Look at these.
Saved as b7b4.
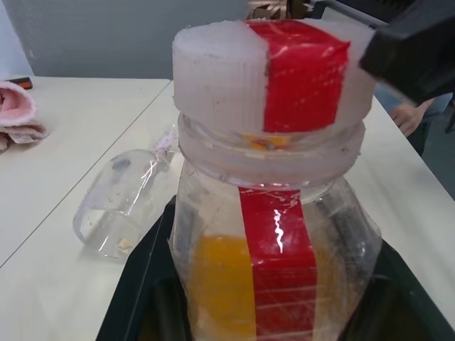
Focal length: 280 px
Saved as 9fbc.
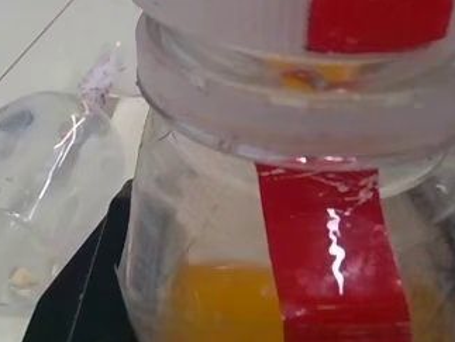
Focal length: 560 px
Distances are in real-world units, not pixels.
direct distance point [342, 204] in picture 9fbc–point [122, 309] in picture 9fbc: 1 in
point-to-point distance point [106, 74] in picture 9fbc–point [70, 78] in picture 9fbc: 1 in
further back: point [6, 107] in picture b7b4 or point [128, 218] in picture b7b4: point [6, 107] in picture b7b4
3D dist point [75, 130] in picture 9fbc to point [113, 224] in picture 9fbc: 8 in
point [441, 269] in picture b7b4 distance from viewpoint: 9 in
